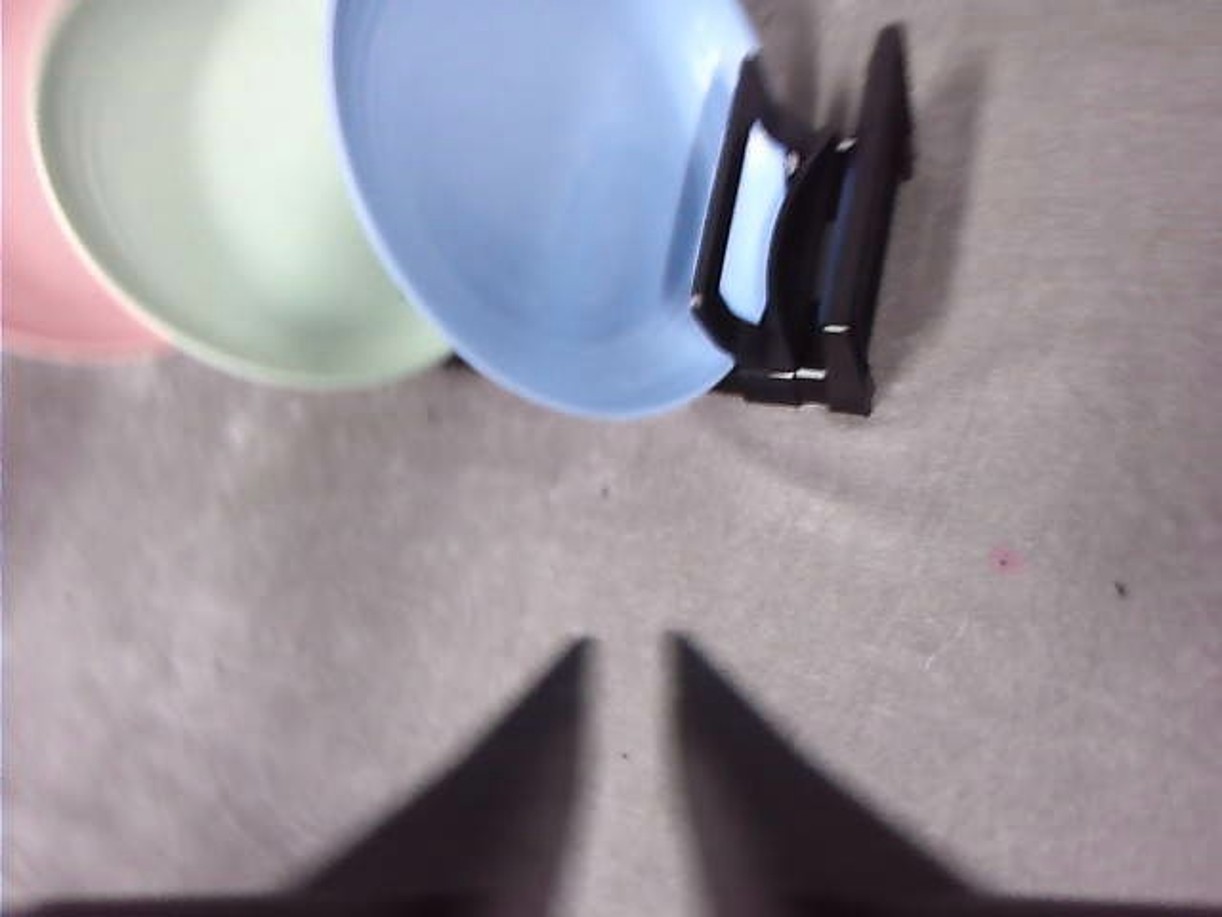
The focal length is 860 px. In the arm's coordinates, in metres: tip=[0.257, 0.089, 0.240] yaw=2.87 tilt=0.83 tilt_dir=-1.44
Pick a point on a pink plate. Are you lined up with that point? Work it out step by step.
Pink plate: at (62, 314)
Where the gripper would land if it went straight down: (859, 747)
Gap right in the image ~ -0.327 m
Gap up in the image ~ 0.185 m
Image right, in the arm's axes = (cos(yaw), sin(yaw)) = (cos(2.87), sin(2.87)) = (-0.963, 0.268)
Image up, in the arm's axes = (-sin(yaw), cos(yaw)) = (-0.268, -0.963)
Move = gap right * image right + gap up * image up = -0.327 * (-0.963, 0.268) + 0.185 * (-0.268, -0.963) = (0.265, -0.266) m
Goal = tip + move = (0.257, 0.089) + (0.265, -0.266) = (0.522, -0.177) m
Distance to move = sqrt(0.265**2 + (-0.266)**2) = 0.375 m
Lined up (within 0.02 m)? 0.375 >= 0.02, so no
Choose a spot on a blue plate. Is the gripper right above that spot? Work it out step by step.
Blue plate: at (531, 142)
Where the gripper would land if it went straight down: (859, 747)
Gap right in the image ~ -0.083 m
Gap up in the image ~ 0.203 m
Image right, in the arm's axes = (cos(yaw), sin(yaw)) = (cos(2.87), sin(2.87)) = (-0.963, 0.268)
Image up, in the arm's axes = (-sin(yaw), cos(yaw)) = (-0.268, -0.963)
Move = gap right * image right + gap up * image up = -0.083 * (-0.963, 0.268) + 0.203 * (-0.268, -0.963) = (0.026, -0.218) m
Goal = tip + move = (0.257, 0.089) + (0.026, -0.218) = (0.283, -0.129) m
Distance to move = sqrt(0.026**2 + (-0.218)**2) = 0.220 m
Lined up (within 0.02 m)? 0.220 >= 0.02, so no
